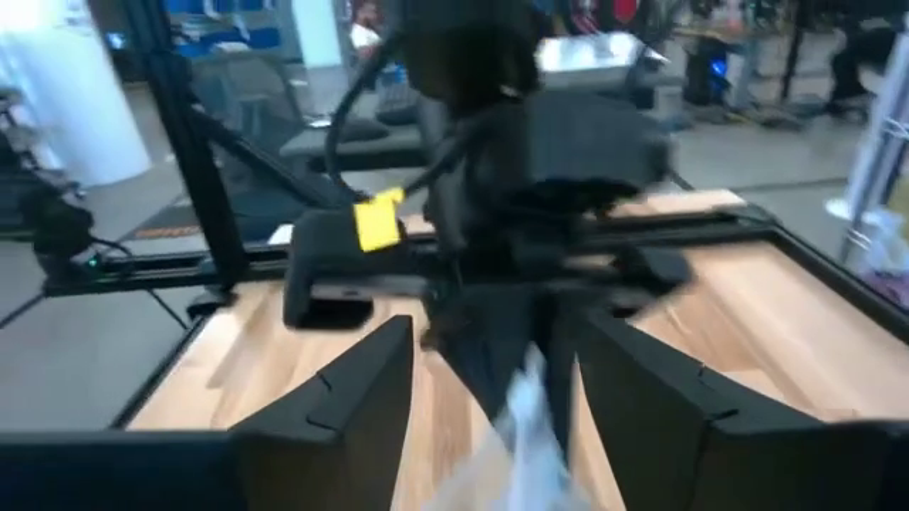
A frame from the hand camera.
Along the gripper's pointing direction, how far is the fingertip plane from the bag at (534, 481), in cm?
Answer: Estimated 2.9 cm.
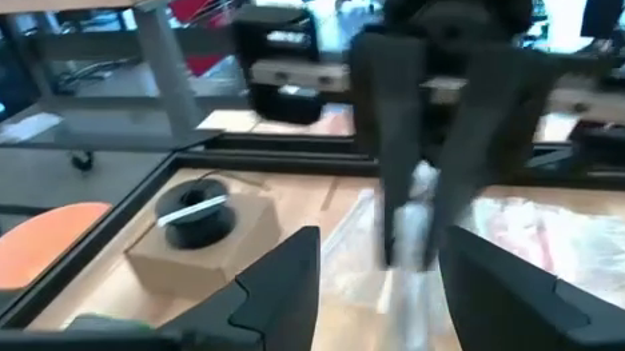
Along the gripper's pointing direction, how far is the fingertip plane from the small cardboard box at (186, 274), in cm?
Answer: Estimated 23.5 cm.
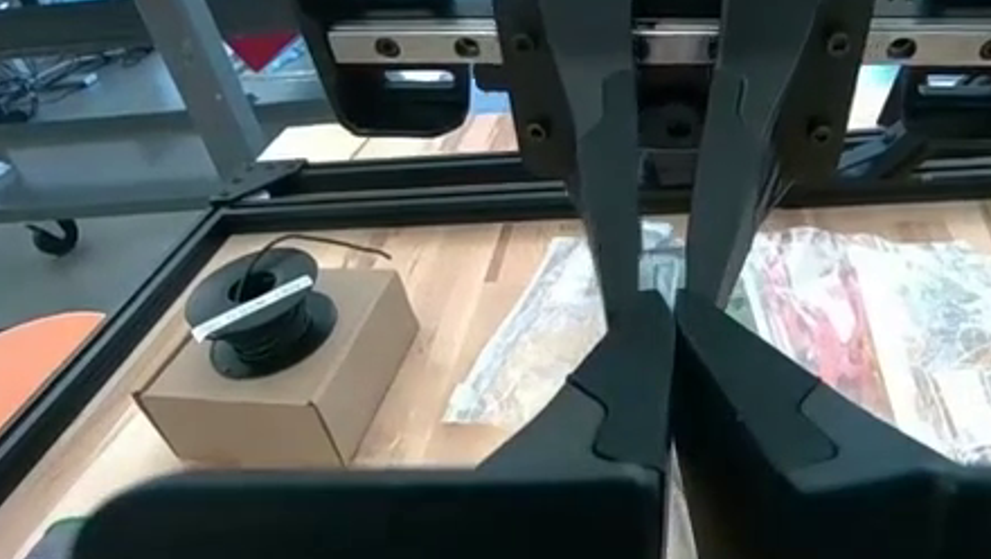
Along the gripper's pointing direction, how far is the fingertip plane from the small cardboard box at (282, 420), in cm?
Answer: Estimated 20.8 cm.
